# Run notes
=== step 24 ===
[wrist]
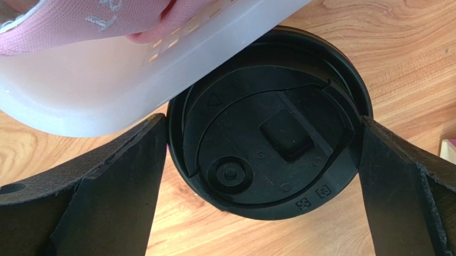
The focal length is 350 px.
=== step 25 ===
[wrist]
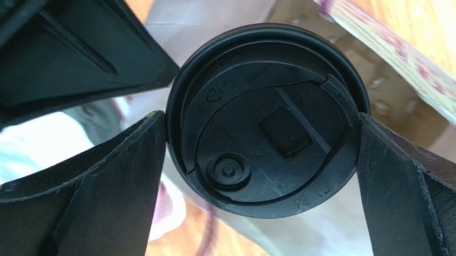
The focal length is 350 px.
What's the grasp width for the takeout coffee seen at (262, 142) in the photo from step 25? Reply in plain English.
My estimate is 77 millimetres.

